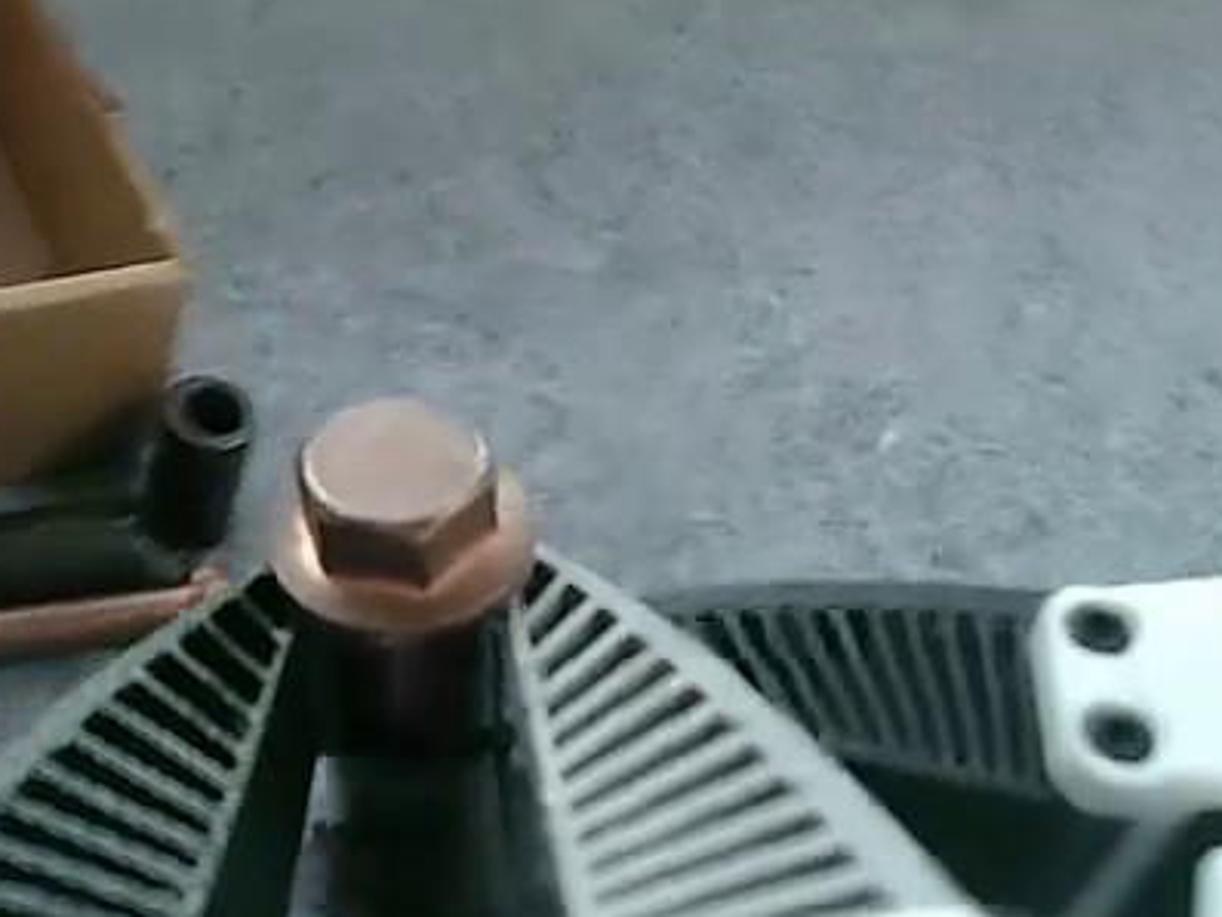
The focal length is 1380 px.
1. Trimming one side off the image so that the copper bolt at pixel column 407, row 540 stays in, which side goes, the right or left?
Right
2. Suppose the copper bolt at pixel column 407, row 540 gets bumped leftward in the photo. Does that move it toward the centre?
No
